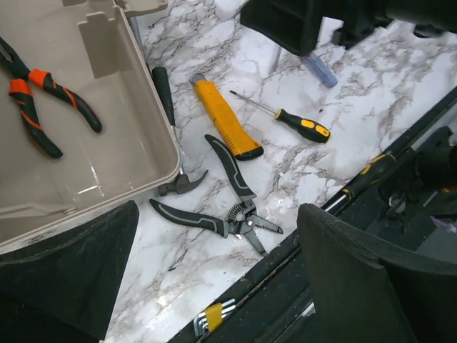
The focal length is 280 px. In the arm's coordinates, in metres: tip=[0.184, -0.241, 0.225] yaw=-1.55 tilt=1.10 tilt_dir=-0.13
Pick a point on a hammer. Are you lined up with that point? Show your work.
Hammer: at (180, 185)
Where the gripper would land, going straight down: (178, 222)
Gap right in the picture ≈ 0.000 m
Gap up in the picture ≈ 0.045 m
Picture right, in the arm's axes = (cos(yaw), sin(yaw)) = (cos(-1.55), sin(-1.55)) = (0.021, -1.000)
Picture up, in the arm's axes = (-sin(yaw), cos(yaw)) = (1.000, 0.021)
Move = gap right × picture right + gap up × picture up = 0.000 × (0.021, -1.000) + 0.045 × (1.000, 0.021) = (0.045, 0.001) m
New position = tip + move = (0.184, -0.241) + (0.045, 0.001) = (0.229, -0.240) m
Length of the move = √(0.045² + 0.001²) = 0.045 m
Lined up (within 0.02 m)? 0.045 ≥ 0.02, so no
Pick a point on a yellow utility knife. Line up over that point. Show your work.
Yellow utility knife: at (243, 146)
Where the gripper would land, going straight down: (178, 222)
Gap right in the picture ≈ 0.078 m
Gap up in the picture ≈ 0.097 m
Picture right, in the arm's axes = (cos(yaw), sin(yaw)) = (cos(-1.55), sin(-1.55)) = (0.021, -1.000)
Picture up, in the arm's axes = (-sin(yaw), cos(yaw)) = (1.000, 0.021)
Move = gap right × picture right + gap up × picture up = 0.078 × (0.021, -1.000) + 0.097 × (1.000, 0.021) = (0.099, -0.076) m
New position = tip + move = (0.184, -0.241) + (0.099, -0.076) = (0.283, -0.317) m
Length of the move = √(0.099² + (-0.076)²) = 0.125 m
Lined up before the move (within 0.02 m)? 0.125 ≥ 0.02, so no
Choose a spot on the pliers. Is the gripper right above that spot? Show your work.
Pliers: at (11, 62)
Where the gripper would land, going straight down: (178, 222)
Gap right in the picture ≈ -0.190 m
Gap up in the picture ≈ 0.173 m
Picture right, in the arm's axes = (cos(yaw), sin(yaw)) = (cos(-1.55), sin(-1.55)) = (0.021, -1.000)
Picture up, in the arm's axes = (-sin(yaw), cos(yaw)) = (1.000, 0.021)
Move = gap right × picture right + gap up × picture up = -0.190 × (0.021, -1.000) + 0.173 × (1.000, 0.021) = (0.169, 0.194) m
New position = tip + move = (0.184, -0.241) + (0.169, 0.194) = (0.353, -0.047) m
Length of the move = √(0.169² + 0.194²) = 0.257 m
Lined up (within 0.02 m)? 0.257 ≥ 0.02, so no
